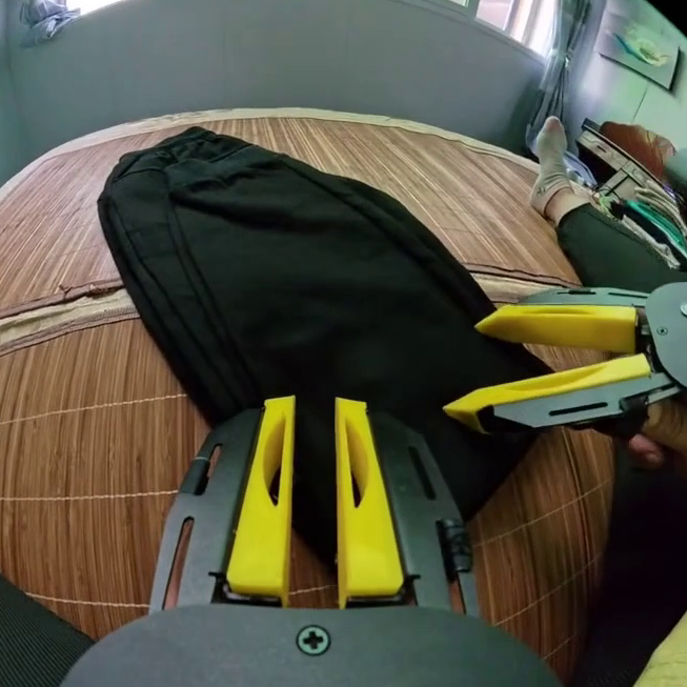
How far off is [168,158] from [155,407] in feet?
1.498

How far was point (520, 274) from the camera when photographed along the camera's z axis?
0.407 m

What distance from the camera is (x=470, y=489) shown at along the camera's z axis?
0.184 meters

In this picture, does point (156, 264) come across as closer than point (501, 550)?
No

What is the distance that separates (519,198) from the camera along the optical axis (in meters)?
0.686

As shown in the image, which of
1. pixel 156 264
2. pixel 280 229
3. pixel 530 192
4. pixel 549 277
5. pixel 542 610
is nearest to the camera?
pixel 542 610

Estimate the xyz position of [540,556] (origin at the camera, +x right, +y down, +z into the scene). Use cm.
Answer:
(17.6, 16.6, 17.7)

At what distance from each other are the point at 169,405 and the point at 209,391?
39 mm

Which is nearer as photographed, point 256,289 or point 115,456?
point 115,456

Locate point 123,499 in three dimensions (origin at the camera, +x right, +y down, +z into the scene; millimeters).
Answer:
(-152, 101, 148)

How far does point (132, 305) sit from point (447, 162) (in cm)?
79.2

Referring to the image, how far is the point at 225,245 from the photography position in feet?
0.902

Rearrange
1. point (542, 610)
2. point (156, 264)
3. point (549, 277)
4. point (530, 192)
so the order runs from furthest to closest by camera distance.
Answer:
1. point (530, 192)
2. point (549, 277)
3. point (156, 264)
4. point (542, 610)

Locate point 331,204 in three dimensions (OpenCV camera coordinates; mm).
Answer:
(-10, -161, 331)

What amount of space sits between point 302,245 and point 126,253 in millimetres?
191

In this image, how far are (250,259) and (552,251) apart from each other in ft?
1.881

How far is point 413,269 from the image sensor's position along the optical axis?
28.6 cm

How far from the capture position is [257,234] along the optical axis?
292 millimetres

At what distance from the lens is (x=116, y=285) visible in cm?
25.9

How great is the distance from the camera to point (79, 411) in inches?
6.79

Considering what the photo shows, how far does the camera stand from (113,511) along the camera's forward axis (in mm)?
141

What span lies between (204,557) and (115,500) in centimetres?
16.6
